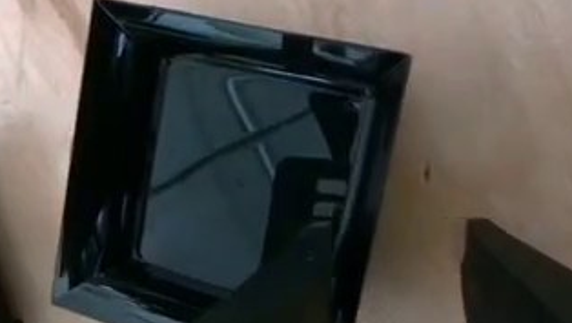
How far does the camera sit from pixel 328,234 (centimeters)? Round it. Tell me briefly.
Depth: 10 centimetres.
How far does the camera sit from the small square plate at 224,176 (centimeters)? Round it. Tell me briefly.
Depth: 12 centimetres.
How far does the camera sit from pixel 569,254 (centimeters)? Round it. Tell me briefly.
Depth: 10 centimetres.
How far does the camera sit from pixel 20,212 (centimeters)? Round it. Tell me briefly.
Depth: 15 centimetres.
How far does the camera sit from pixel 0,143 (centimeters)? Round it. Tell me briefly.
Depth: 15 centimetres.
How far does the camera sit from pixel 35,294 (centimeters)? Round it. Tell me briefly.
Depth: 15 centimetres.
What is the depth value of pixel 560,101 (centimeters)? Round it. Tell me briefly.
The camera is 10 centimetres from pixel 560,101.
Tell me the distance between the camera and pixel 190,101. Give it in centimeters. Round it. Tell me briefly.
12 centimetres, roughly.
